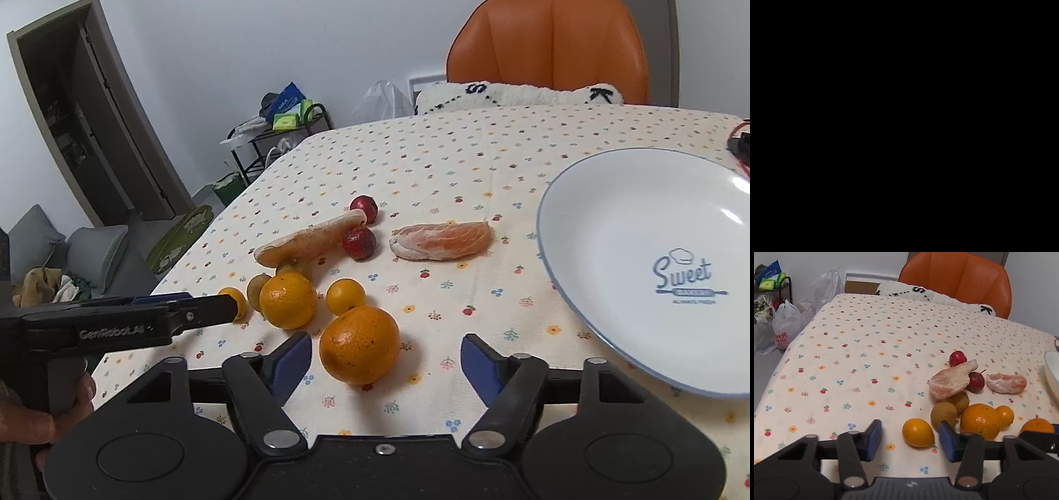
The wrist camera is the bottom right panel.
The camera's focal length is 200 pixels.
(1) How far does the flowered tablecloth @ (866, 361) lie from the point of view of this shot, in cm? Round it.
Solution: 24
(2) Distance of pixel (854, 406) from the lens, in cm? Round it.
Solution: 18
(3) Tell me how far into the scene the rack @ (780, 294) sits, measured from the camera. Measure in cm. Round it.
Solution: 121
(4) Order the orange chair @ (961, 277) and the small yellow-orange fruit @ (918, 432) by distance to the camera: which is closest?
Solution: small yellow-orange fruit
(5) If I'm looking through this camera, how far away is pixel (923, 405), in cm? Round it.
Solution: 20
